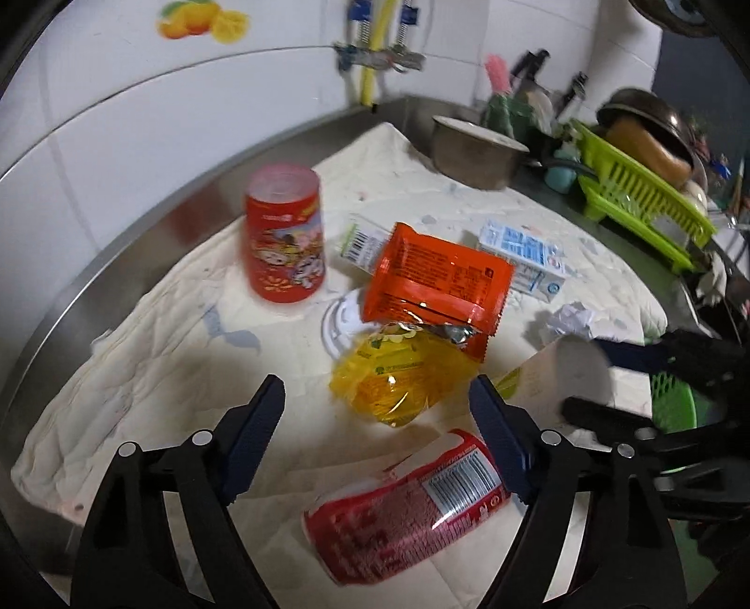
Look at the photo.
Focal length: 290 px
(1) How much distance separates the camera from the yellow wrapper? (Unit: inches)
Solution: 7.3
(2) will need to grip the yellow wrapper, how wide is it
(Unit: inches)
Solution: 3.0
